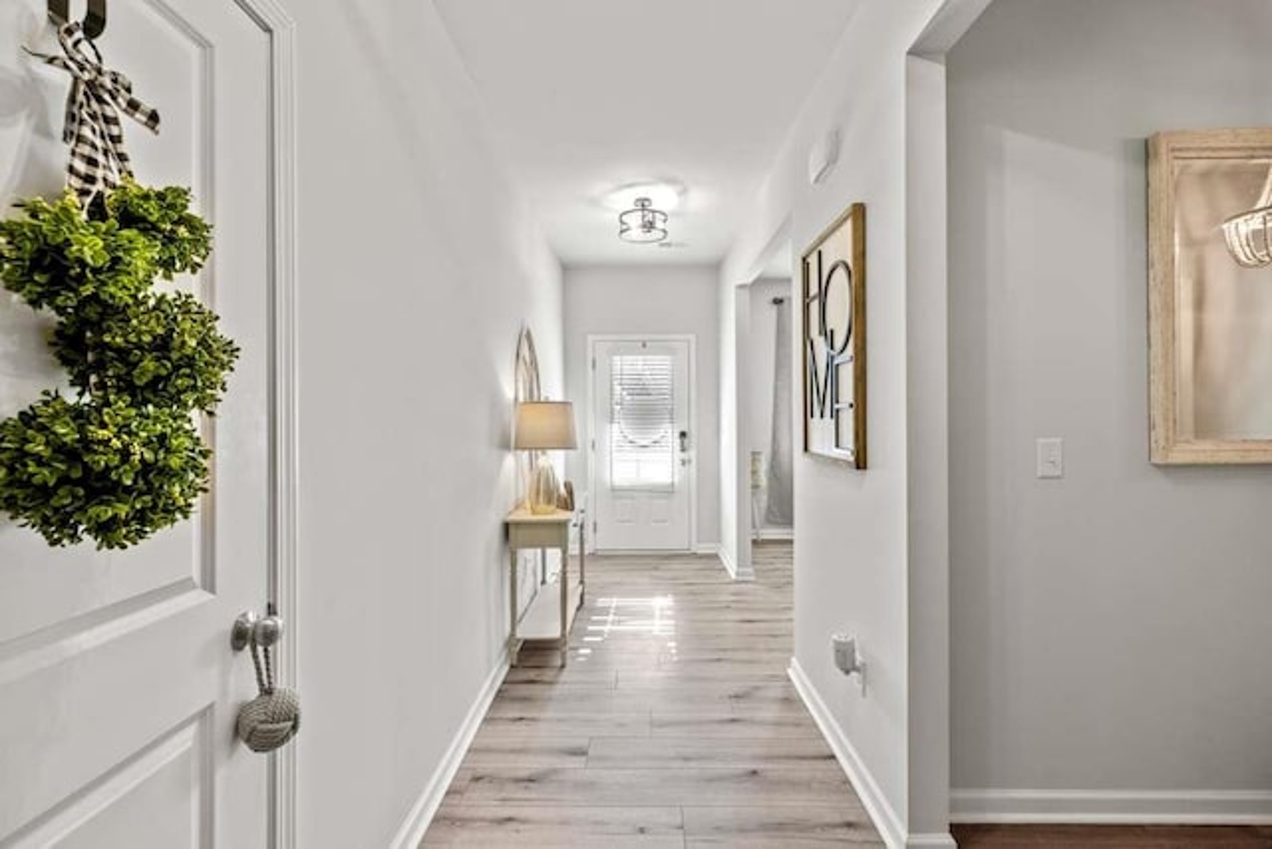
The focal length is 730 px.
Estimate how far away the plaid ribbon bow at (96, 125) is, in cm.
84.1
